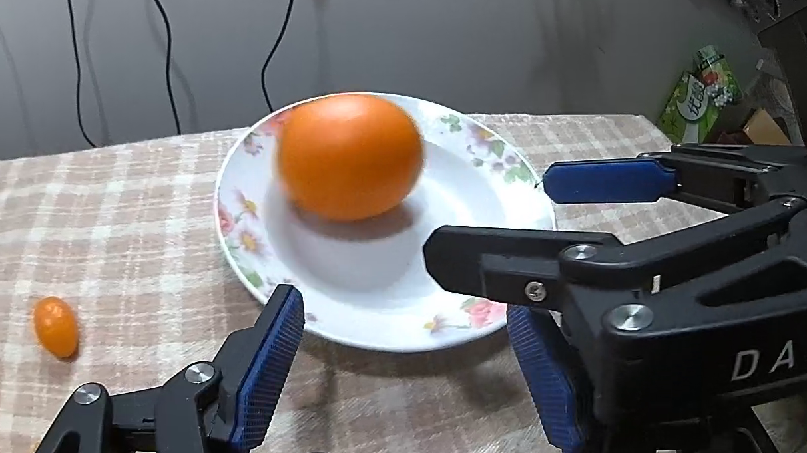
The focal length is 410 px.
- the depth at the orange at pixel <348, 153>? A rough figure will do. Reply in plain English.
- Measured from the camera, the orange at pixel <348, 153> is 0.19 m away.
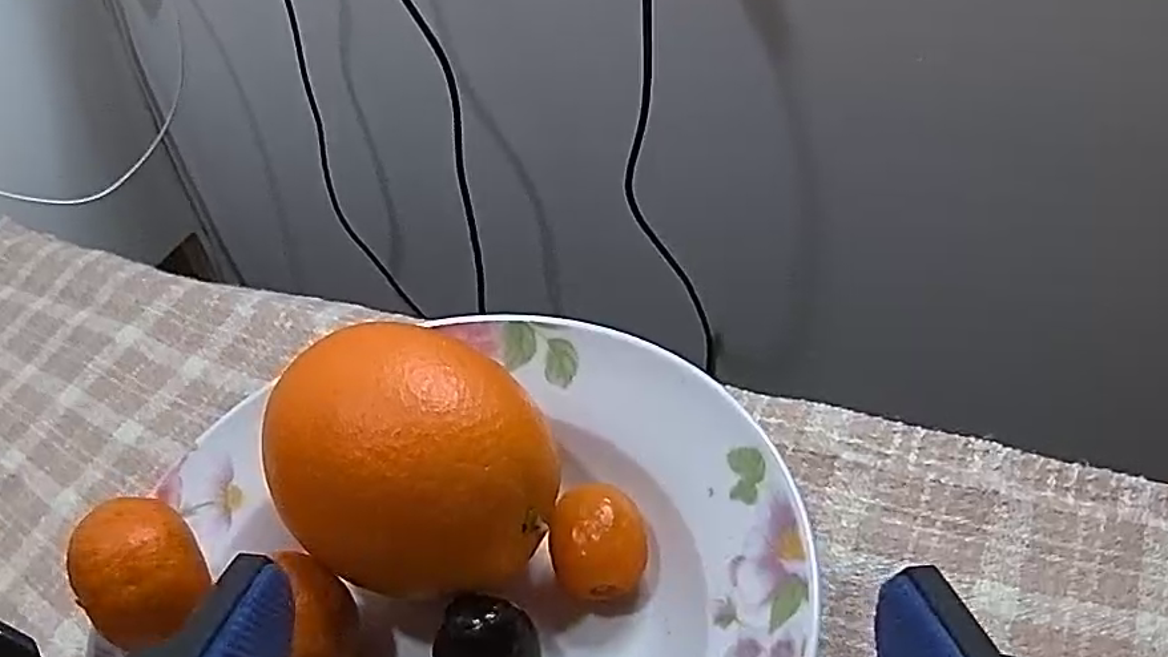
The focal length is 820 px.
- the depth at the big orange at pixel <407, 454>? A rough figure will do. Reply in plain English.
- Measured from the camera, the big orange at pixel <407, 454> is 0.17 m away.
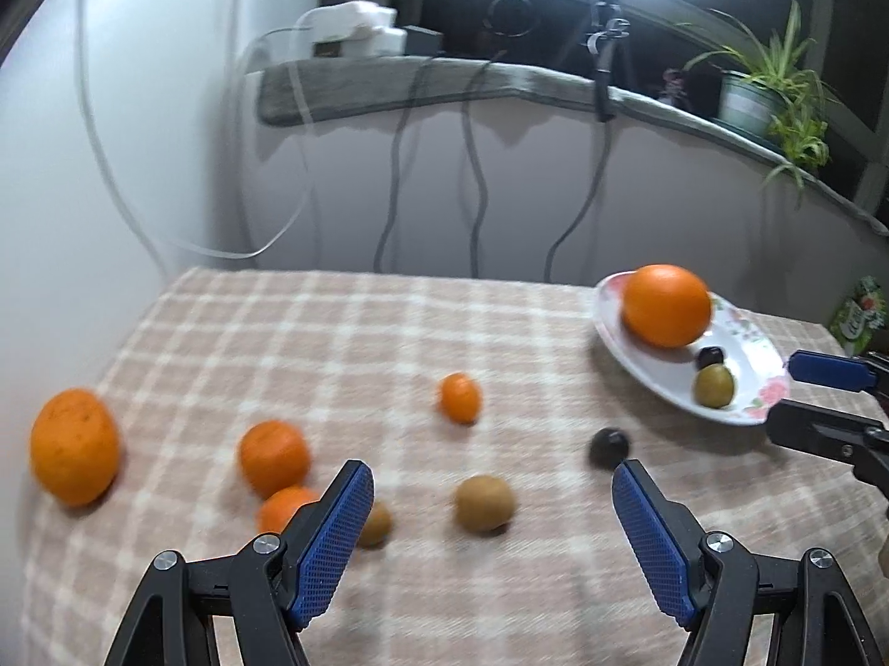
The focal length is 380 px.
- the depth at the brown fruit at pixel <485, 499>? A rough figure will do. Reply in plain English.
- Measured from the camera, the brown fruit at pixel <485, 499> is 0.16 m away.
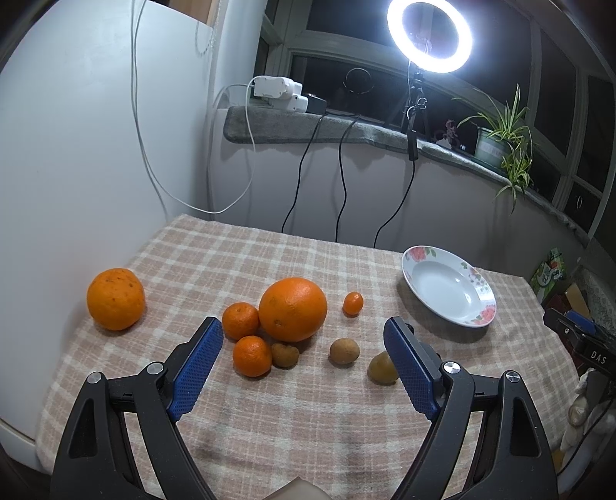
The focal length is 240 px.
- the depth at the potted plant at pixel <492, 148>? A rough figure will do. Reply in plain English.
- Measured from the camera, the potted plant at pixel <492, 148> is 0.46 m away.
